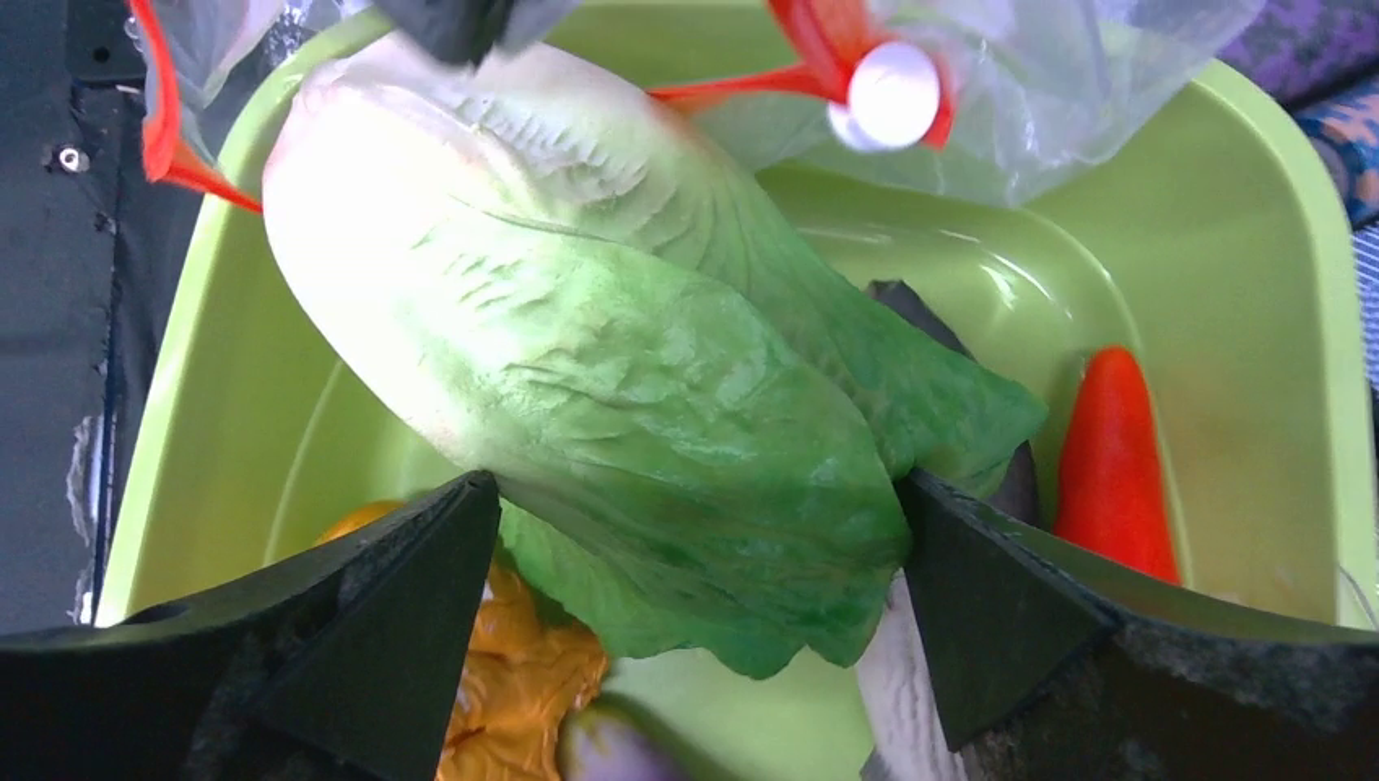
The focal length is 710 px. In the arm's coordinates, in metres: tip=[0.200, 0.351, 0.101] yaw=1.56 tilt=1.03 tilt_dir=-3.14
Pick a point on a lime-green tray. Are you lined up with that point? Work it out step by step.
Lime-green tray: at (1179, 256)
Where the gripper would land if lowered vertically: (692, 484)
Gap right in the picture ~ 0.130 m
Gap up in the picture ~ 0.061 m
Picture right, in the arm's axes = (cos(yaw), sin(yaw)) = (cos(1.56), sin(1.56)) = (0.011, 1.000)
Picture up, in the arm's axes = (-sin(yaw), cos(yaw)) = (-1.000, 0.011)
Move = gap right * picture right + gap up * picture up = 0.130 * (0.011, 1.000) + 0.061 * (-1.000, 0.011) = (-0.060, 0.131) m
Target = tip + move = (0.200, 0.351) + (-0.060, 0.131) = (0.140, 0.482) m
Distance to move = sqrt((-0.060)**2 + 0.131**2) = 0.144 m
Lined up (within 0.02 m)? 0.144 >= 0.02, so no
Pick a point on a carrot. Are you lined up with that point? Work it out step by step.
Carrot: at (1113, 508)
Where the gripper would land if lowered vertically: (692, 484)
Gap right in the picture ~ 0.111 m
Gap up in the picture ~ -0.006 m
Picture right, in the arm's axes = (cos(yaw), sin(yaw)) = (cos(1.56), sin(1.56)) = (0.011, 1.000)
Picture up, in the arm's axes = (-sin(yaw), cos(yaw)) = (-1.000, 0.011)
Move = gap right * picture right + gap up * picture up = 0.111 * (0.011, 1.000) + (-0.006) * (-1.000, 0.011) = (0.007, 0.111) m
Target = tip + move = (0.200, 0.351) + (0.007, 0.111) = (0.207, 0.462) m
Distance to move = sqrt(0.007**2 + 0.111**2) = 0.111 m
Lined up (within 0.02 m)? 0.111 >= 0.02, so no
